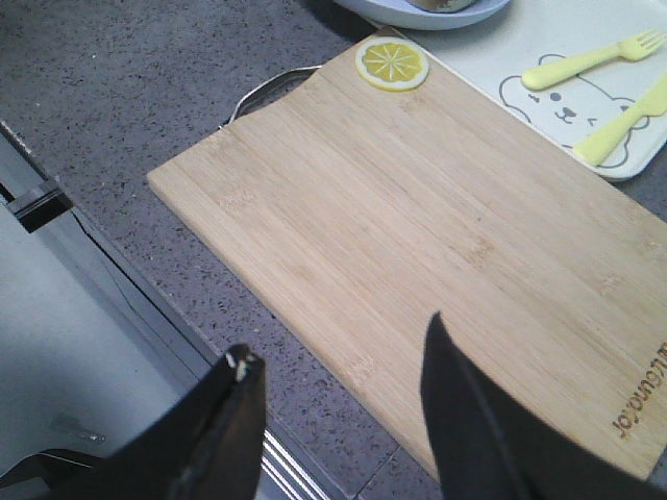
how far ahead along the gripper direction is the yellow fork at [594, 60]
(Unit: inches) Something like 14.8 inches.
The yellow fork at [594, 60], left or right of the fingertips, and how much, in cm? I'd say 22.3 centimeters to the right.
